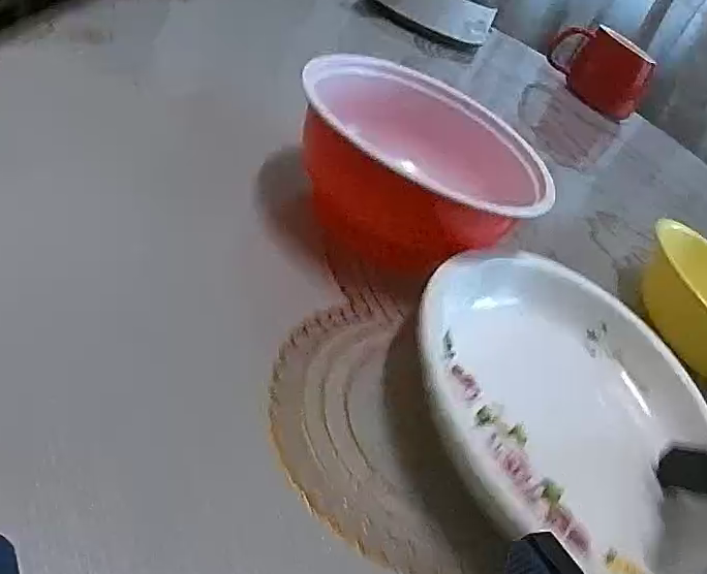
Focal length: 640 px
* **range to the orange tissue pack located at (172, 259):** No orange tissue pack in view
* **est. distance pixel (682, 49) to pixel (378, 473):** 190.7 cm
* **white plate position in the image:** (555, 397)
